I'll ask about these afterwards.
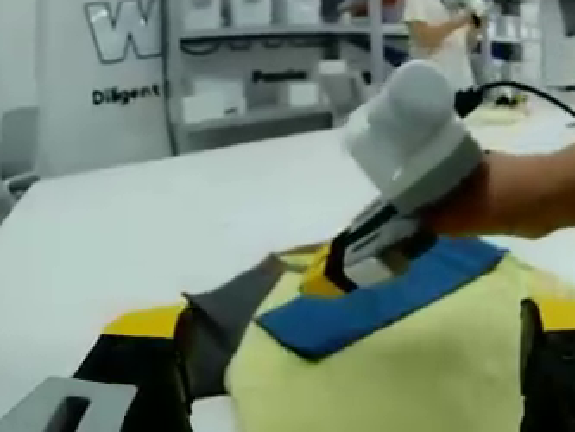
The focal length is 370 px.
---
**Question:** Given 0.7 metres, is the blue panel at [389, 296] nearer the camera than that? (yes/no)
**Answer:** yes

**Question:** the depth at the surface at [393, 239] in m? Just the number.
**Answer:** 0.22

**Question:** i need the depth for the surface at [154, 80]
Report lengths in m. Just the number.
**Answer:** 2.46

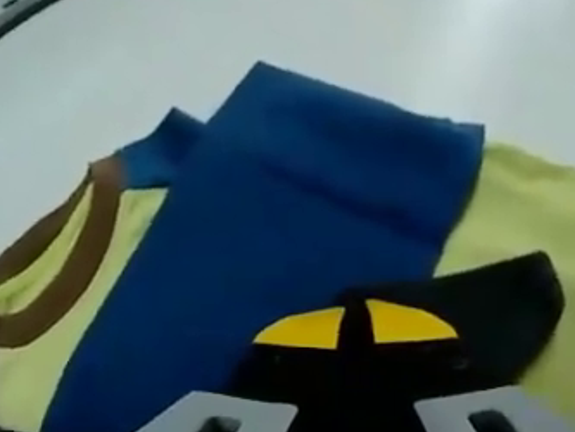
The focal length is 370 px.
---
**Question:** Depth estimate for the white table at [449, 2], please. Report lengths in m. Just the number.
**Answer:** 0.29

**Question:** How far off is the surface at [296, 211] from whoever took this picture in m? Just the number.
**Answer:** 0.16

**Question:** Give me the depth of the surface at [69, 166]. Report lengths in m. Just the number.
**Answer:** 0.22

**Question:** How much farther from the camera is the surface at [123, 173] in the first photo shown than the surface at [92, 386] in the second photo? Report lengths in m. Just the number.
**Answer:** 0.83

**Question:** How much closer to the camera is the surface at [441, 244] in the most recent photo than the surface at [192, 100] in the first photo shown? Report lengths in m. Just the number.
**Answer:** 1.96

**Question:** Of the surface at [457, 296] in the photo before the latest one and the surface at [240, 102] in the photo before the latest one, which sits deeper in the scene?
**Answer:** surface at [240, 102] in the photo before the latest one

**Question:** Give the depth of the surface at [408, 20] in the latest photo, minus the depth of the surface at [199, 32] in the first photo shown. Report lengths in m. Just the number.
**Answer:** -1.63

